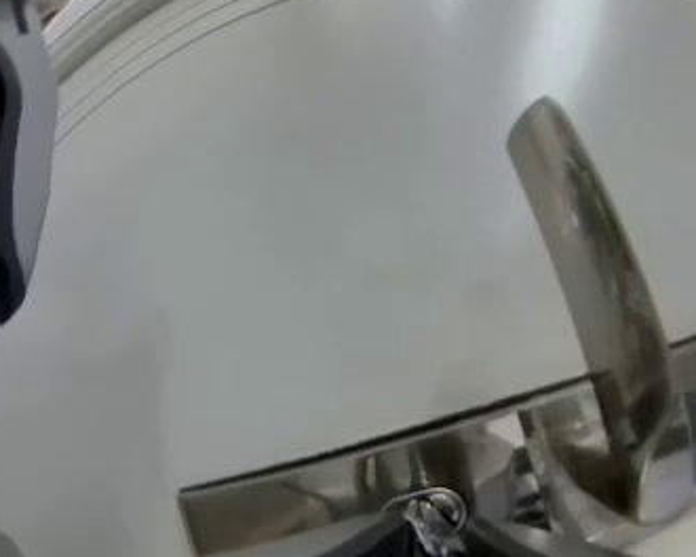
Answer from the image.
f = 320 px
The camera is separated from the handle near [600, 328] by 6.4cm.
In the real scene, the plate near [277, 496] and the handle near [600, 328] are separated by 14.2cm, point to point.
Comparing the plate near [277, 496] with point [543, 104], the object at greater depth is the plate near [277, 496].
